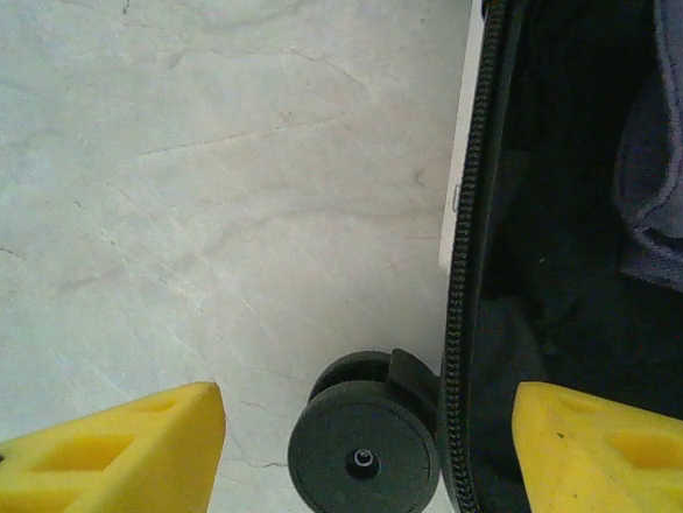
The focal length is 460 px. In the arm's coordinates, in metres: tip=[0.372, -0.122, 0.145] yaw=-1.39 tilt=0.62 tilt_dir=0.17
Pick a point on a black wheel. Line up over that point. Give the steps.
Black wheel: pixel (364, 452)
Spot straight below the gripper: (366, 357)
Offset right in the picture ≈ -0.001 m
Offset up in the picture ≈ -0.031 m
Picture right, in the arm's axes = (cos(yaw), sin(yaw)) = (cos(-1.39), sin(-1.39)) = (0.180, -0.984)
Picture up, in the arm's axes = (-sin(yaw), cos(yaw)) = (0.984, 0.180)
Move = offset right * picture right + offset up * picture up = -0.001 * (0.180, -0.984) + (-0.031) * (0.984, 0.180) = (-0.031, -0.005) m
Target = tip + move = (0.372, -0.122) + (-0.031, -0.005) = (0.341, -0.127) m
Length of the move = sqrt((-0.031)^2 + (-0.005)^2) = 0.031 m
Lined up before moving (within 0.02 m)? 0.031 >= 0.02, so no
